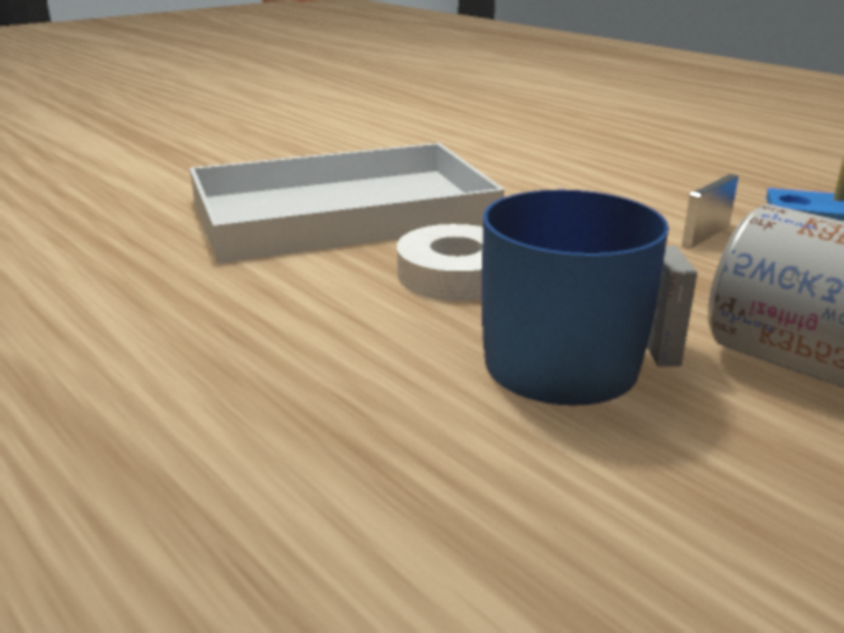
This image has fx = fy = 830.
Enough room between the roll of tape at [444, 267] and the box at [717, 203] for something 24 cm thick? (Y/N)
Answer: N
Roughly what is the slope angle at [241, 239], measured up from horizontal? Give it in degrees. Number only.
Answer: 90
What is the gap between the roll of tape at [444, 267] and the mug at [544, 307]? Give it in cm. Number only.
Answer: 2
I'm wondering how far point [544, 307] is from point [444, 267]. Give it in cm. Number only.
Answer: 12
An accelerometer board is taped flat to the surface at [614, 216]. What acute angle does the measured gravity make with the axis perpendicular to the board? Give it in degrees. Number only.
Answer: 90
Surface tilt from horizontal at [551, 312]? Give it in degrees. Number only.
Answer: 89
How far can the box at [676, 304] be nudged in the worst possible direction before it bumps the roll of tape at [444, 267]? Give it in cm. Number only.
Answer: 9
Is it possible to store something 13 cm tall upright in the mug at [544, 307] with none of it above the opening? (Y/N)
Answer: N
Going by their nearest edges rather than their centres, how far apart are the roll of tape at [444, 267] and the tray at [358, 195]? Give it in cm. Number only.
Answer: 3
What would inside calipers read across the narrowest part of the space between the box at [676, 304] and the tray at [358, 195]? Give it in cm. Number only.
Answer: 17
